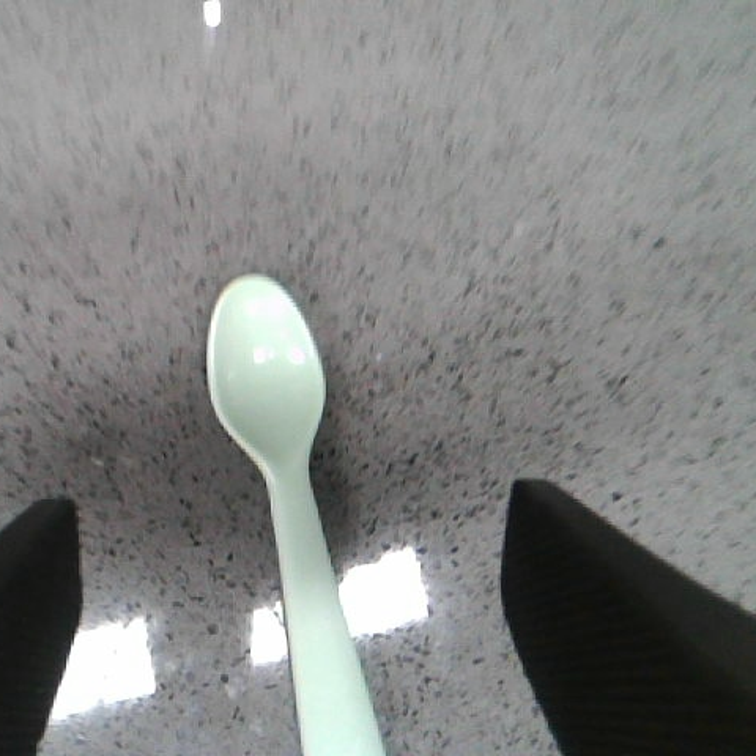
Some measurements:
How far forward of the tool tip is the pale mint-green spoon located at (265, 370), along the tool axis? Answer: The pale mint-green spoon located at (265, 370) is 10.4 cm ahead.
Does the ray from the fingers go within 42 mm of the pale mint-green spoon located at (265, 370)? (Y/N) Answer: Y.
